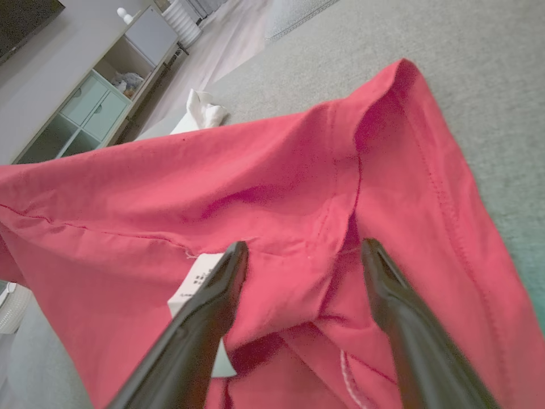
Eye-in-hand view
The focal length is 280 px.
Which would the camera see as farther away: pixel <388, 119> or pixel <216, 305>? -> It's pixel <388, 119>.
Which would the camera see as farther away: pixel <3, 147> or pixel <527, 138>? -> It's pixel <3, 147>.
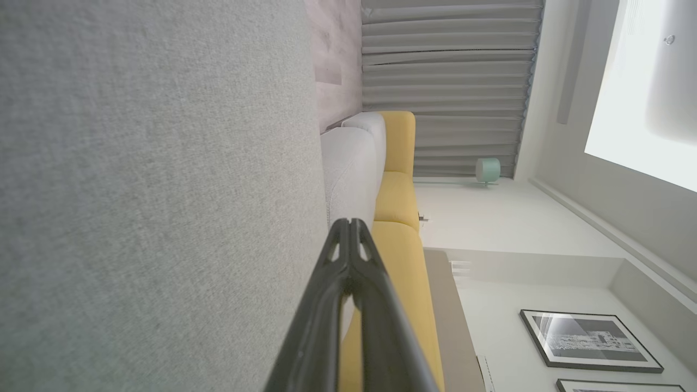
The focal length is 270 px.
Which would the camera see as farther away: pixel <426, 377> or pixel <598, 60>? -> It's pixel <598, 60>.
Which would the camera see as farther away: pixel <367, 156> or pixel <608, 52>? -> It's pixel <608, 52>.
